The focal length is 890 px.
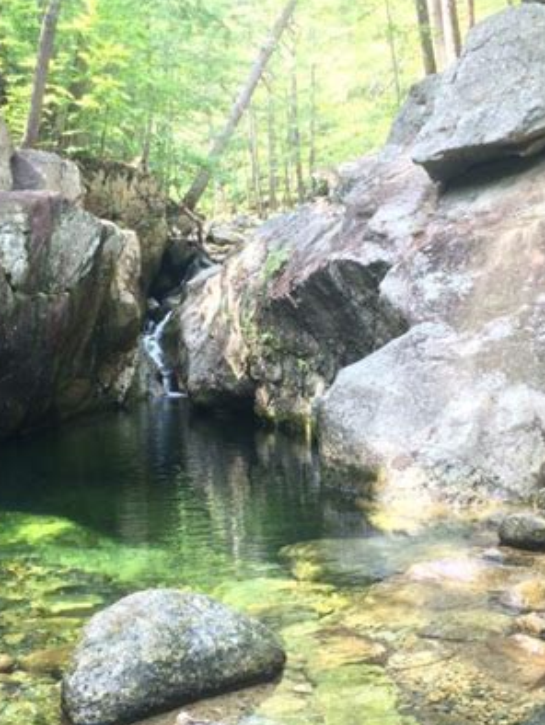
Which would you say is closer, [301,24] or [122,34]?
[122,34]

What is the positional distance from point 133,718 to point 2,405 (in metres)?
10.7

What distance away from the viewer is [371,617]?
6.82 meters

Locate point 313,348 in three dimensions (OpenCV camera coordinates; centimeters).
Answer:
(74, -24, 1590)

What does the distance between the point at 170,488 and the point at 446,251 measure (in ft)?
17.3

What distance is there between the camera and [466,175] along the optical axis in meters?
14.1

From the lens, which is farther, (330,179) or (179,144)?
(179,144)

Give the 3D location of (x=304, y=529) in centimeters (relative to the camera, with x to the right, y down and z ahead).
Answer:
(36, 187, 992)

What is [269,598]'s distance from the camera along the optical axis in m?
7.44

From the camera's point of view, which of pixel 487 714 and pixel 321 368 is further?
pixel 321 368

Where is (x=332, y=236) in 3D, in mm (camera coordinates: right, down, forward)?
(1045, -2204, 15651)

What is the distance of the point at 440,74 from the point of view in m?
16.7

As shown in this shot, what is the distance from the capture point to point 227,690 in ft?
18.1

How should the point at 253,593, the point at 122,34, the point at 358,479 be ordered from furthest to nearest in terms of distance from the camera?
the point at 122,34
the point at 358,479
the point at 253,593

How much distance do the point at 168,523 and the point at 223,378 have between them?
858 centimetres

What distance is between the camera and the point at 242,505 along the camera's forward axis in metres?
11.3

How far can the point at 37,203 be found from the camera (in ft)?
48.5

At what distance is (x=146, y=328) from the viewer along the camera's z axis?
24.5 meters

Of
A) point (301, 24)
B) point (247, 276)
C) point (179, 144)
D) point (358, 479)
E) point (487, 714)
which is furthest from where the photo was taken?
point (301, 24)

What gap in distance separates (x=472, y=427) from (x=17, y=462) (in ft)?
24.3

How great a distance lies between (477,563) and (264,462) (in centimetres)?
676

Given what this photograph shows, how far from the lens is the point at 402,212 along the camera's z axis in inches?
575

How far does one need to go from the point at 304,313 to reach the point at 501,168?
416 cm
